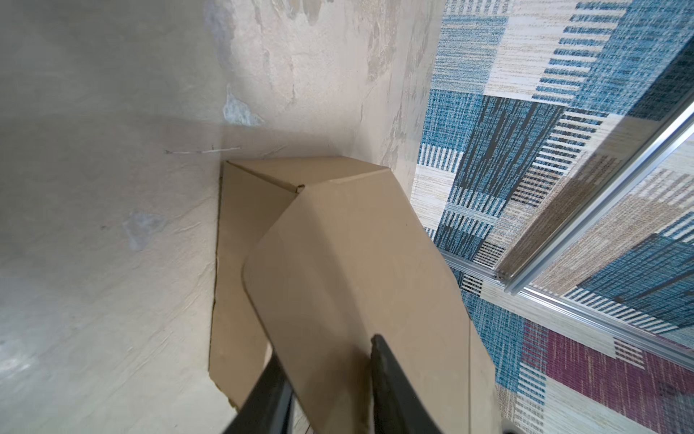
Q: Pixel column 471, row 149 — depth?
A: 23.9 inches
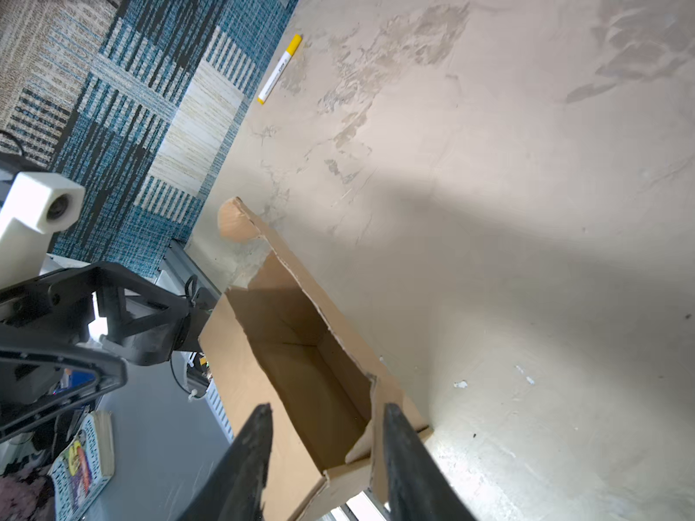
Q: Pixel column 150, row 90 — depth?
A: 21.4 inches
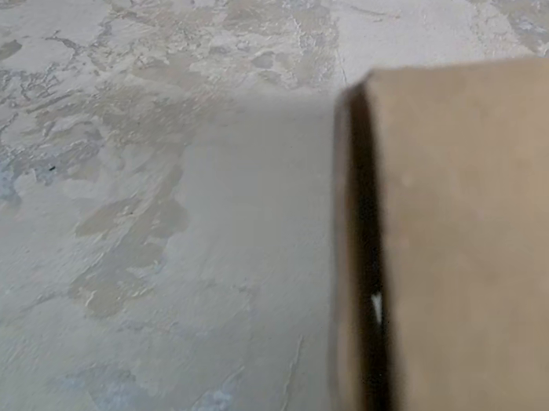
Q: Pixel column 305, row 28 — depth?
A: 13.1 inches
